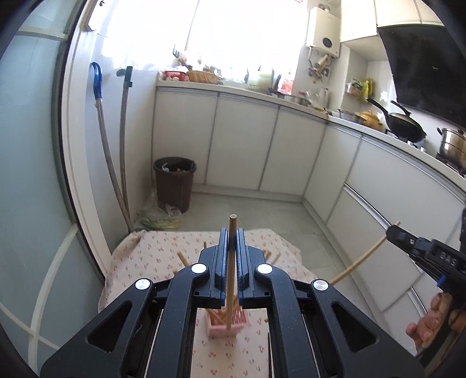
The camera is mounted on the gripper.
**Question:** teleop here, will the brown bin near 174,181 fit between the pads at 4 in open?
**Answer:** No

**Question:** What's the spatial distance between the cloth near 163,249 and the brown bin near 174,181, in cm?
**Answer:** 50.1 cm

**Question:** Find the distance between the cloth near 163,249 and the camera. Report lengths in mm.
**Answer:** 496 mm

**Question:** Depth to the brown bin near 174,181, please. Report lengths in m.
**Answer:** 0.931 m

